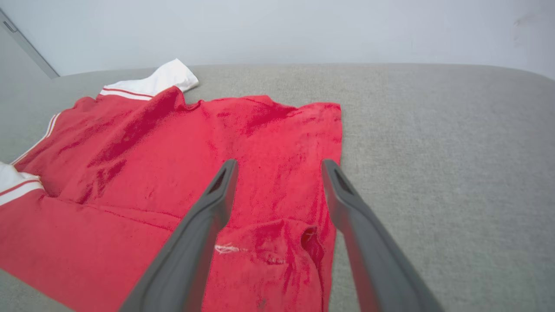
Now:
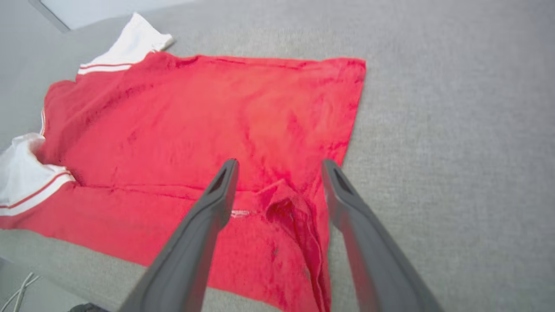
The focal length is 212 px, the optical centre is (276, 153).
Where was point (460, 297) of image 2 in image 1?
out of view
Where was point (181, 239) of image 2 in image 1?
on the gripper
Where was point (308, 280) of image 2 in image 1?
out of view
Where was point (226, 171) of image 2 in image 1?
on the gripper
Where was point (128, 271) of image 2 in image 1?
out of view
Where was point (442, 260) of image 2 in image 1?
out of view
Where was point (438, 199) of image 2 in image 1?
out of view
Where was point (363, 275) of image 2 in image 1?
on the gripper
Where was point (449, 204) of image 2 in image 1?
out of view
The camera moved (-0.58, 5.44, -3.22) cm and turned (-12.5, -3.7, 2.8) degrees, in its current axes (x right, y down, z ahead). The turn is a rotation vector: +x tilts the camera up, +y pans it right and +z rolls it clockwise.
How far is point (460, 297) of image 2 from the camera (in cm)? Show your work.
Match in image 1: out of view, so can't triangulate
Depth ≈ 13.4 cm
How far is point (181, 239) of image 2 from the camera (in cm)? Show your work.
Match in image 1: it moves with the camera, so can't triangulate
Depth ≈ 6.5 cm
